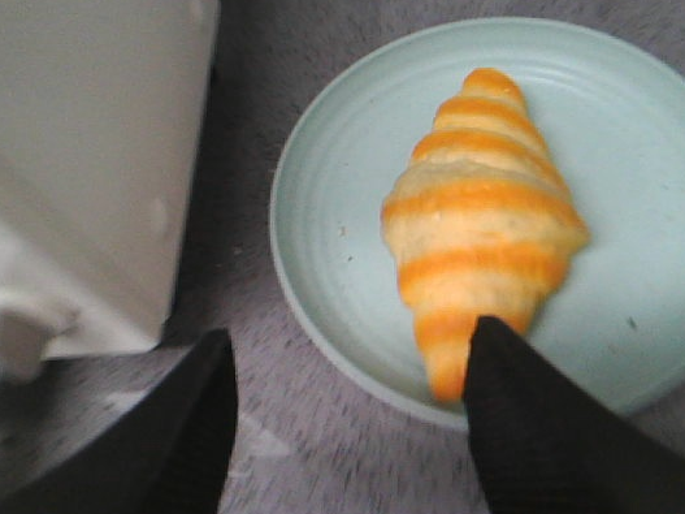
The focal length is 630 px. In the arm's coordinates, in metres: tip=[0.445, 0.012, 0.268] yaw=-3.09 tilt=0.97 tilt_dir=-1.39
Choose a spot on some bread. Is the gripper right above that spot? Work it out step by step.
Bread: at (485, 224)
Where the gripper would land: (438, 504)
Error right in the picture ≈ 0.034 m
Error up in the picture ≈ 0.090 m
Picture right, in the arm's axes = (cos(yaw), sin(yaw)) = (cos(-3.09), sin(-3.09)) = (-0.999, -0.052)
Picture up, in the arm's axes = (-sin(yaw), cos(yaw)) = (0.052, -0.999)
Move = error right × picture right + error up × picture up = 0.034 × (-0.999, -0.052) + 0.090 × (0.052, -0.999) = (-0.029, -0.092) m
Target = tip + move = (0.445, 0.012) + (-0.029, -0.092) = (0.416, -0.080) m
Distance to move = √((-0.029)² + (-0.092)²) = 0.096 m
Lined up (within 0.02 m)? 0.096 ≥ 0.02, so no
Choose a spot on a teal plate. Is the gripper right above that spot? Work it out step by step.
Teal plate: at (323, 224)
Where the gripper would land: (438, 504)
Error right in the picture ≈ -0.041 m
Error up in the picture ≈ 0.121 m
Picture right, in the arm's axes = (cos(yaw), sin(yaw)) = (cos(-3.09), sin(-3.09)) = (-0.999, -0.052)
Picture up, in the arm's axes = (-sin(yaw), cos(yaw)) = (0.052, -0.999)
Move = error right × picture right + error up × picture up = -0.041 × (-0.999, -0.052) + 0.121 × (0.052, -0.999) = (0.047, -0.119) m
Target = tip + move = (0.445, 0.012) + (0.047, -0.119) = (0.492, -0.107) m
Distance to move = √(0.047² + (-0.119)²) = 0.128 m
Lined up (within 0.02 m)? 0.128 ≥ 0.02, so no
